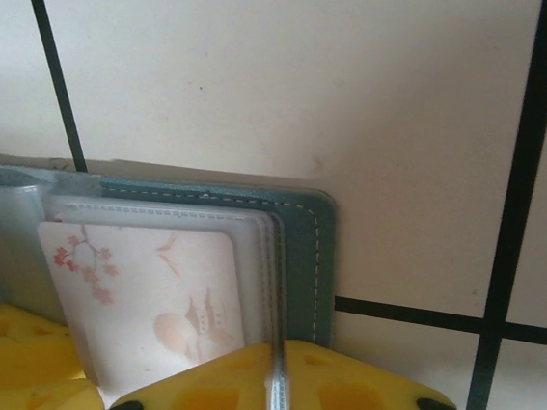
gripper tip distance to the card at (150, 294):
3.5 cm
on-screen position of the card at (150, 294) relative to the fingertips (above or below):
above
